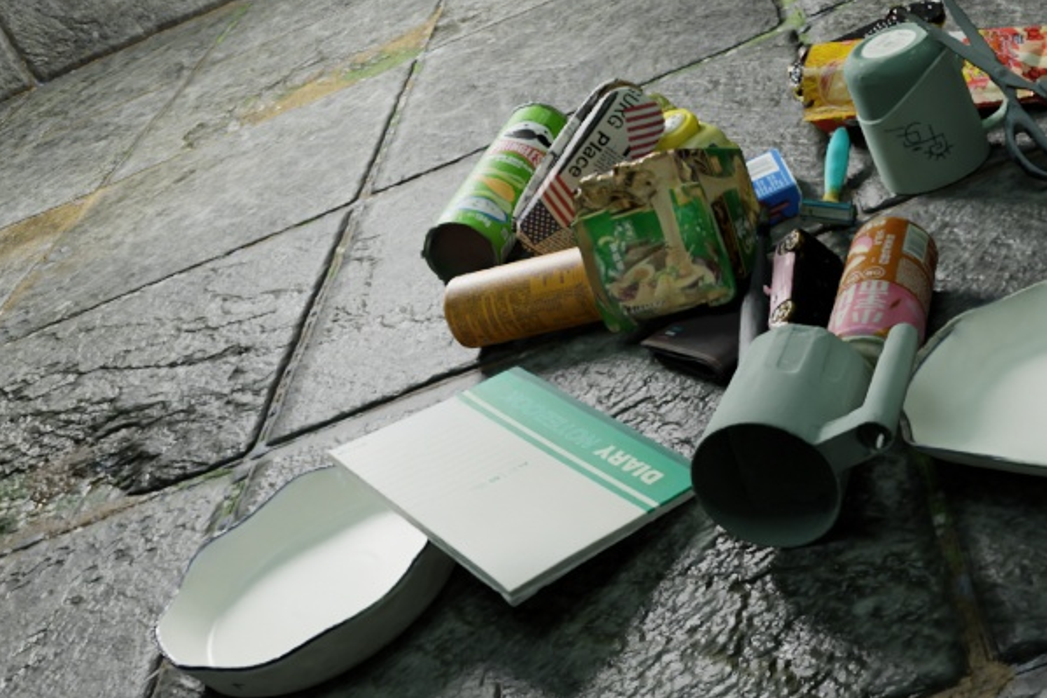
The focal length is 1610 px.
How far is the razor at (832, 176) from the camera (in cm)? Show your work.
Edges: (837, 127), (845, 225)
Physical span across the line of sight ≈ 7.6 cm
Span in the image = √((845 − 837)² + (225 − 127)²) = 98 px
Distance = focal length × physical span ÷ span in the image = 1610 × 7.6 ÷ 98 = 124.9 cm
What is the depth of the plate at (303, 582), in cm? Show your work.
Edges: (186, 675), (403, 516)
Physical span across the line of sight ≈ 16.8 cm
Span in the image = √((403 − 186)² + (675 − 516)²) = 269 px
Distance = focal length × physical span ÷ span in the image = 1610 × 16.8 ÷ 269 = 100.6 cm
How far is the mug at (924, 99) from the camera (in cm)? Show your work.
Edges: (889, 28), (944, 186)
Physical span across the line of sight ≈ 12.4 cm
Span in the image = √((944 − 889)² + (186 − 28)²) = 167 px
Distance = focal length × physical span ÷ span in the image = 1610 × 12.4 ÷ 167 = 119.5 cm
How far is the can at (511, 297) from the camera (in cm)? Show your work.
Edges: (445, 319), (590, 284)
Physical span across the line of sight ≈ 11.3 cm
Span in the image = √((590 − 445)² + (319 − 284)²) = 149 px
Distance = focal length × physical span ÷ span in the image = 1610 × 11.3 ÷ 149 = 122.1 cm
